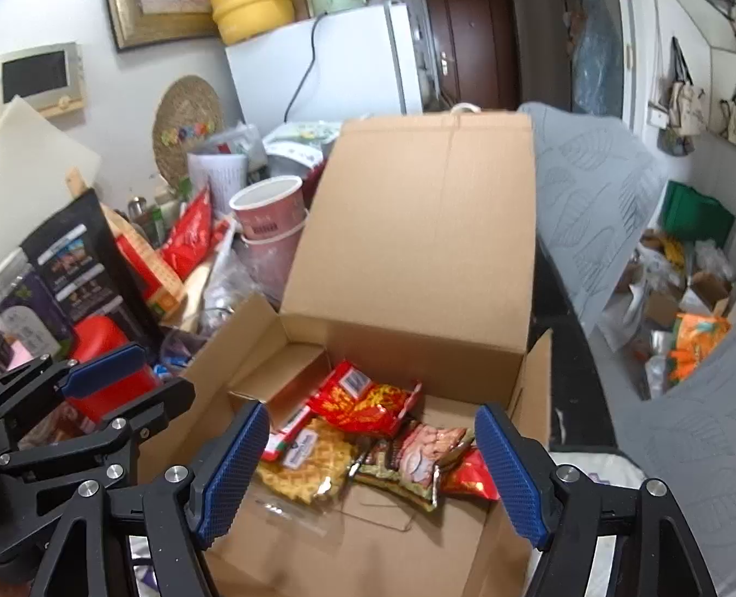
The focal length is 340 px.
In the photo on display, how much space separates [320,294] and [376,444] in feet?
0.48

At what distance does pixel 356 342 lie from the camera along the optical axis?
30.8cm

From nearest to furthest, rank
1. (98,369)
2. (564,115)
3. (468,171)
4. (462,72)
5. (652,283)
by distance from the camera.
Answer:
(98,369) < (468,171) < (564,115) < (652,283) < (462,72)

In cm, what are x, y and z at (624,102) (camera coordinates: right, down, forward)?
(124.6, -98.7, 107.3)

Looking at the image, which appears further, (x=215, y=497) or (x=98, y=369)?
(x=98, y=369)

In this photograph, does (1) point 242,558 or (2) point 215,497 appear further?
(1) point 242,558

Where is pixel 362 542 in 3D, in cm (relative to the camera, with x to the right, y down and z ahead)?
(-0.6, 19.5, 21.7)

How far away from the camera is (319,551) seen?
0.703 ft

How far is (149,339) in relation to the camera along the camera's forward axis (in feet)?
1.24

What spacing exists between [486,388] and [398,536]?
0.491 ft

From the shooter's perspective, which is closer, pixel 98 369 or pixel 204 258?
pixel 98 369

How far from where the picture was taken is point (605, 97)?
47.39 inches

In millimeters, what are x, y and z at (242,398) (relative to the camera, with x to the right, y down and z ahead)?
(-107, 84, 263)

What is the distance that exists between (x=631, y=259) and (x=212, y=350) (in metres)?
1.63

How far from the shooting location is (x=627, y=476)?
8.12 inches

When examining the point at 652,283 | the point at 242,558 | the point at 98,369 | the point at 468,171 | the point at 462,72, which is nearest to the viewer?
the point at 98,369

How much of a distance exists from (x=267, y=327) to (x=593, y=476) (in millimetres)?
334

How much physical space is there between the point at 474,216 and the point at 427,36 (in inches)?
141.71

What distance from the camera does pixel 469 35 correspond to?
255.4 centimetres

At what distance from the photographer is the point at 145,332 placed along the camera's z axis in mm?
371

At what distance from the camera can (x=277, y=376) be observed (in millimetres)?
286

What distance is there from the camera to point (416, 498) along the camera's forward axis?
0.20 m

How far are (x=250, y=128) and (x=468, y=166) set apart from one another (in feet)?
1.11
